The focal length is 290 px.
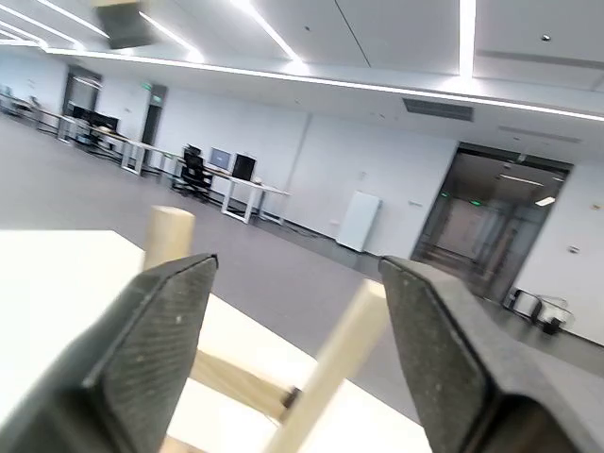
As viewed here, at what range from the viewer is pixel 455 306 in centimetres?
6.4

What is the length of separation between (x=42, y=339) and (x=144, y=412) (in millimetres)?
421

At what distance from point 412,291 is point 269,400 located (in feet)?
0.553

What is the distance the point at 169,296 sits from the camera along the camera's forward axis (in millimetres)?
69

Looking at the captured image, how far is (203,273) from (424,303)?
0.207 ft

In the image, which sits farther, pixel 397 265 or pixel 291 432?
pixel 291 432

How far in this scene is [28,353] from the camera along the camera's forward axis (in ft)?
1.067

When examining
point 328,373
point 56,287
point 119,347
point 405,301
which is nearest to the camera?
point 119,347

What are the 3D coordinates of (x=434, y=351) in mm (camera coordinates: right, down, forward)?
(31, 25, 66)

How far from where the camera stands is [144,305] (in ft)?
0.201

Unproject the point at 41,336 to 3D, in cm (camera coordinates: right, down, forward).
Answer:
(-32.6, 11.8, 35.8)

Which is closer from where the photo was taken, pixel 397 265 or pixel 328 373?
pixel 397 265

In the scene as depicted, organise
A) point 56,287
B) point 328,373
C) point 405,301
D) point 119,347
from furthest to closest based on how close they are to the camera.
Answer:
point 56,287 → point 328,373 → point 405,301 → point 119,347

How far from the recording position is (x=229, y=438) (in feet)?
1.012

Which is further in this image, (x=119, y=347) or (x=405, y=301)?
(x=405, y=301)

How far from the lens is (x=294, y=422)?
187 millimetres

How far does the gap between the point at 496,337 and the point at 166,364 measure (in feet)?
0.241

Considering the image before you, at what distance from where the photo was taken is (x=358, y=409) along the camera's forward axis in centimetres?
41.3

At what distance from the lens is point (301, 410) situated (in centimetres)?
18.7

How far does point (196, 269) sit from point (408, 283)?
0.196 ft

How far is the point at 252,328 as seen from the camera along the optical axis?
1.747 feet

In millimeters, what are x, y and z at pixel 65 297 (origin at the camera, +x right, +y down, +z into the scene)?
(-368, 86, 448)

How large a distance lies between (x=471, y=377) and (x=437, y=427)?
0.019 m
